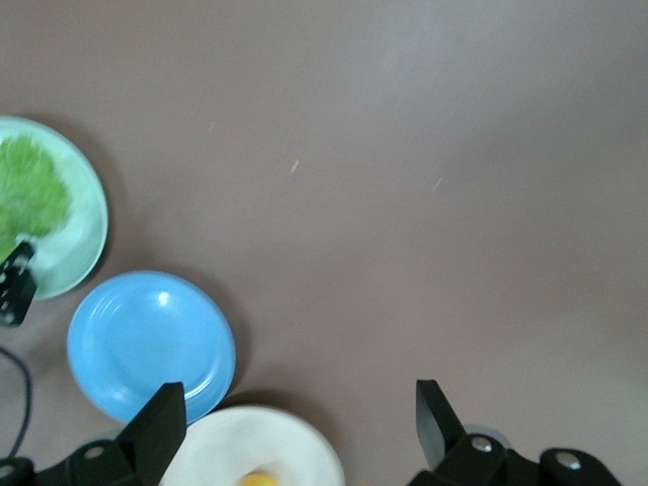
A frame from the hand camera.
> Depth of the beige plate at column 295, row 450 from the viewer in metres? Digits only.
0.493
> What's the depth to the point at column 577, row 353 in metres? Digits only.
0.469
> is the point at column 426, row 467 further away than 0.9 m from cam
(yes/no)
no
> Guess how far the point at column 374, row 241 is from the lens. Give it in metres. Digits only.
0.451
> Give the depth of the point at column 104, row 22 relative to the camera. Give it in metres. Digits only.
0.411
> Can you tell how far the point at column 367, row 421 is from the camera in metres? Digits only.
0.498
